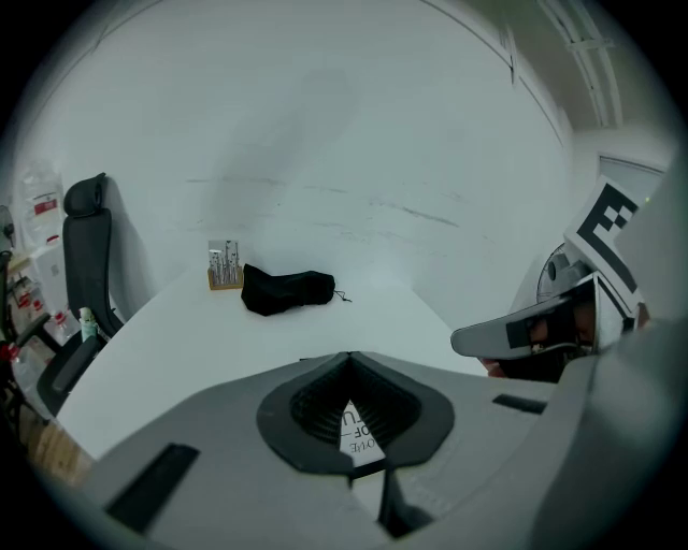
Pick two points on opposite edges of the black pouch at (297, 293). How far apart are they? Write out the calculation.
Physical size ≈ 26.4 cm
Edge pixels: (242, 289), (332, 297)
Size in the image = √((332 - 242)² + (297 - 289)²) = 90 px
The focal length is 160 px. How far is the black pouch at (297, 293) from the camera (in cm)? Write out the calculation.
Depth = focal length · physical size / size in the image = 160 · 26.4 / 90 = 46.9 cm
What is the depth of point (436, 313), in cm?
79.3
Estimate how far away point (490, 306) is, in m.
0.916
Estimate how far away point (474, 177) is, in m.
0.529
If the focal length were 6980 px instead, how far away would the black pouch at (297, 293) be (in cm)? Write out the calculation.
Depth = focal length · physical size / size in the image = 6980 · 26.4 / 90 = 2047.5 cm
